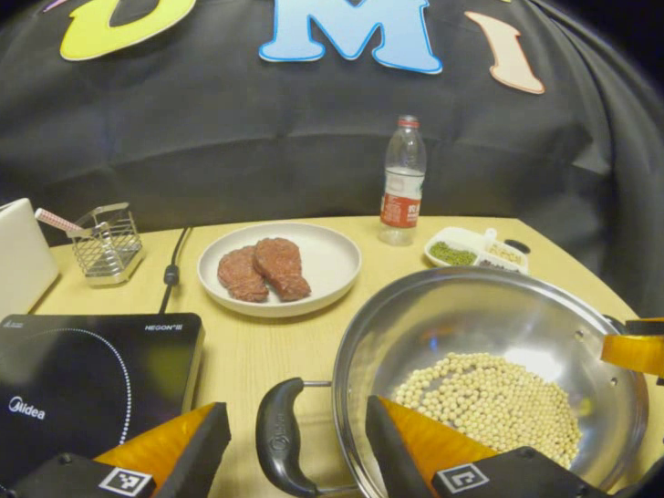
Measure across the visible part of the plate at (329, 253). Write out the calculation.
Actual size ≈ 21.4 cm
Opposite edges: (198, 269), (358, 269)
Size in pixels = 358 - 198 = 160 px
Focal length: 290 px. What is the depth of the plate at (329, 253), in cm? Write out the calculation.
Depth = focal length × actual size / size in pixels = 290 × 21.4 / 160 = 38.8 cm
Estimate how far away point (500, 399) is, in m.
0.186
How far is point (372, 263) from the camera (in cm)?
40.7
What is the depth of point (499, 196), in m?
0.510
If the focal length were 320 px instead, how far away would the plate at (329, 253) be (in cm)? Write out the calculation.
Depth = focal length × actual size / size in pixels = 320 × 21.4 / 160 = 42.8 cm
